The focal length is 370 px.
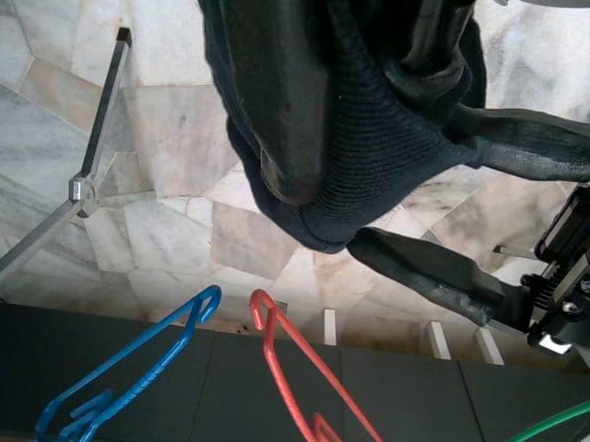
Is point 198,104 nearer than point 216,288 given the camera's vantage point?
No

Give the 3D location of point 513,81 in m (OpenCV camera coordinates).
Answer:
(0.486, -0.329, 0.809)

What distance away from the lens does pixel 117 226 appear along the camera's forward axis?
1124mm

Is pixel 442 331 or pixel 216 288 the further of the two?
pixel 442 331

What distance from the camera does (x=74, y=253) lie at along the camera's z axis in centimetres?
120.1

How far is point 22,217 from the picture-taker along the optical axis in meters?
1.109

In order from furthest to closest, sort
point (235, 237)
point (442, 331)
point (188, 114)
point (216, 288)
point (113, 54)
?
point (442, 331), point (235, 237), point (188, 114), point (113, 54), point (216, 288)

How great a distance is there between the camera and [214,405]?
3.017 feet

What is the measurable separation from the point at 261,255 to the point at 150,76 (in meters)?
0.596

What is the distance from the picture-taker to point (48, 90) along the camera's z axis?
2.844 ft

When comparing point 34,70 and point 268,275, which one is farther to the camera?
point 268,275

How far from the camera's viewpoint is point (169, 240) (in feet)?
3.787

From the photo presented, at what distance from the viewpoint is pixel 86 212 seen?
0.688m

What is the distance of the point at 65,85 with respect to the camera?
0.858 meters

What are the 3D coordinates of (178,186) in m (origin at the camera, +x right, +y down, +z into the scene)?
(-0.323, -0.118, 1.025)

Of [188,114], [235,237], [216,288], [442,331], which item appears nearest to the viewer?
[216,288]

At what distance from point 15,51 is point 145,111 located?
0.293 metres

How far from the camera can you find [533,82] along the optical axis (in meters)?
0.809

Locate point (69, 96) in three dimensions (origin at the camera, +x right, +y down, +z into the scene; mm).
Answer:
(-538, -318, 873)

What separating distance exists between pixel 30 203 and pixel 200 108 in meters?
0.623

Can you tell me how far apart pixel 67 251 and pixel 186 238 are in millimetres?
412

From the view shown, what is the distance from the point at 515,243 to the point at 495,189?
0.763 feet

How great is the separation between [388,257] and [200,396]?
3.021 ft
